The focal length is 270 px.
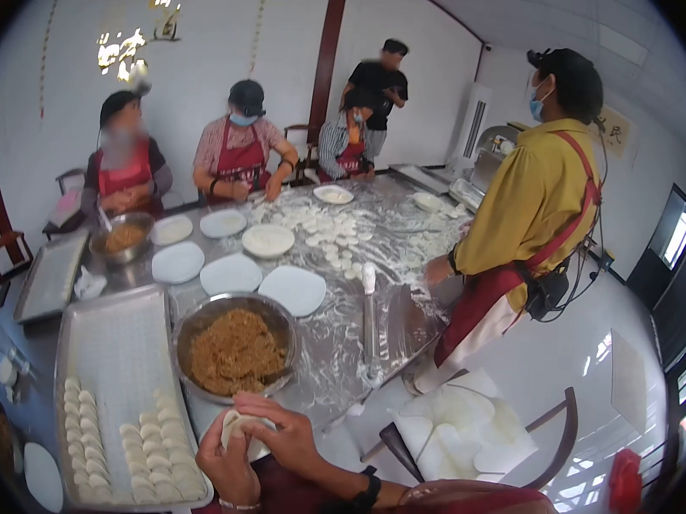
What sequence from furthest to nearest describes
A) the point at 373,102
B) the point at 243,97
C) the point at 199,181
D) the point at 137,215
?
1. the point at 373,102
2. the point at 199,181
3. the point at 243,97
4. the point at 137,215

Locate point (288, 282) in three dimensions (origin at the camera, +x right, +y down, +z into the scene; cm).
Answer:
(-15.7, 7.5, 75.3)

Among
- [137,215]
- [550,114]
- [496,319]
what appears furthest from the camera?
[137,215]

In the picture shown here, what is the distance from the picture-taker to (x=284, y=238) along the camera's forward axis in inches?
33.13

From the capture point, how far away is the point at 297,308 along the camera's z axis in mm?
688

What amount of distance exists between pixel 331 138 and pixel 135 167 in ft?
3.773

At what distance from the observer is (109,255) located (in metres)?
0.656

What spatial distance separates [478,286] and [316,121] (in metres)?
2.251

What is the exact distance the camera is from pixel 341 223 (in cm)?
108.0

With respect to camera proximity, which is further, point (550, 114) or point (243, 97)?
point (243, 97)

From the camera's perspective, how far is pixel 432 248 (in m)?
1.044

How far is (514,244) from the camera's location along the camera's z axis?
1.625 feet

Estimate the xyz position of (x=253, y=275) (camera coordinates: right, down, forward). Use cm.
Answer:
(-26.4, 5.5, 74.7)

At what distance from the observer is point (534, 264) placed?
19.87 inches

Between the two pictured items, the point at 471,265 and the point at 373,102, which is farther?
the point at 373,102

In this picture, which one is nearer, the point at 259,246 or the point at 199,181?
the point at 259,246

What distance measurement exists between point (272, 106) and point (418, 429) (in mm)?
2367

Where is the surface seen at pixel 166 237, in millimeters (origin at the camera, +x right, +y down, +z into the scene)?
(-638, -68, 799)

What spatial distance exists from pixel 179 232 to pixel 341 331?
0.678 meters

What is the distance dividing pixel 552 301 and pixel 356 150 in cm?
146.8

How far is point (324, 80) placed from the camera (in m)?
2.144

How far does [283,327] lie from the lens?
0.603 m

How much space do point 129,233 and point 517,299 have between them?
3.962 ft
